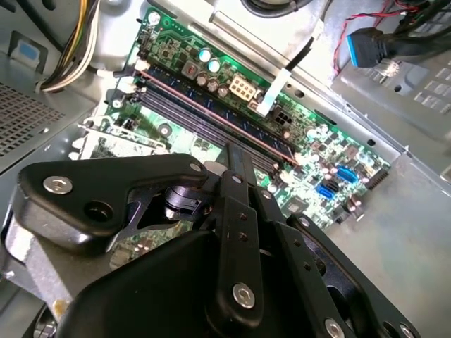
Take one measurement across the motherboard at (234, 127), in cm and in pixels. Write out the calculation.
Physical size ~ 24.0 cm
Endpoints: (120, 79), (374, 187)
Size in the image = sqrt((374 - 120)**2 + (187 - 79)**2) = 276 px
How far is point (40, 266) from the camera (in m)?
0.065
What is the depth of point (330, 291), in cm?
9.8
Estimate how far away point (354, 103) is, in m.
0.187
